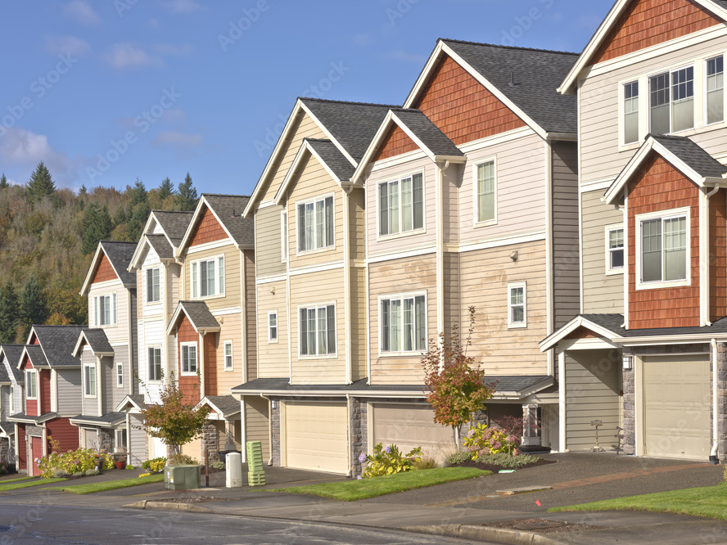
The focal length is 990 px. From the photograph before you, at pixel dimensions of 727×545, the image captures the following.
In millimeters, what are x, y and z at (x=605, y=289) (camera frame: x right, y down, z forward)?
(6131, 425, 25063)

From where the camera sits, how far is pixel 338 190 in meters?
33.7

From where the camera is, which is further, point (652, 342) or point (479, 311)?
point (479, 311)

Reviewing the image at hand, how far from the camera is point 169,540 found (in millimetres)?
16500

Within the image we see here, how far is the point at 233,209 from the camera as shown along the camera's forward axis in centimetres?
4320

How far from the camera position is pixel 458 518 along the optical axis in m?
17.9

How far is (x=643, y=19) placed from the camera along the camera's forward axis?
24262 mm

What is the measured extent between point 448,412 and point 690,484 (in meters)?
8.00

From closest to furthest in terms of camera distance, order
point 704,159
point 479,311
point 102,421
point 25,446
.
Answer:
point 704,159
point 479,311
point 102,421
point 25,446

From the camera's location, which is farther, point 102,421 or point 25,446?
point 25,446

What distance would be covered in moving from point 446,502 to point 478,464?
425 centimetres

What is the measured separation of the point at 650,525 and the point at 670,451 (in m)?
8.25

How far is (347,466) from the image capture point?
32.6m

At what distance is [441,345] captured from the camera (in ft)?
95.7

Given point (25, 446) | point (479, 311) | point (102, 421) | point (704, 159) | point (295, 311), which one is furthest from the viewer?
point (25, 446)

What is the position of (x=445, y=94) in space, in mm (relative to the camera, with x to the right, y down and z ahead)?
(2536, -5491, 30416)

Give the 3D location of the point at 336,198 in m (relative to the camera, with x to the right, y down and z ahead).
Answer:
(-0.91, -2.54, 33.74)

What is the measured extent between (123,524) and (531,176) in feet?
45.9

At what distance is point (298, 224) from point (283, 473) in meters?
8.96

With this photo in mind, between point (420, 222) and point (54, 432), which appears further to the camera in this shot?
point (54, 432)

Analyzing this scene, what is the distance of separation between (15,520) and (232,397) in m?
19.4

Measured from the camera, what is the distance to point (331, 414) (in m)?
34.2

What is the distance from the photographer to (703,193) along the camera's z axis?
2166 cm
